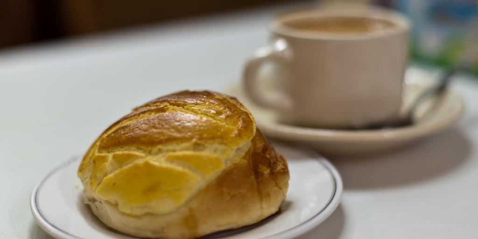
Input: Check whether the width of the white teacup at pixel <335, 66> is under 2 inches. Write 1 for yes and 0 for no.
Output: 0
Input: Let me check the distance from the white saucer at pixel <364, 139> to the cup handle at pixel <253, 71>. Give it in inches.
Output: about 3.7 inches
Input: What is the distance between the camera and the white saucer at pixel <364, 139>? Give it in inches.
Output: about 17.1 inches
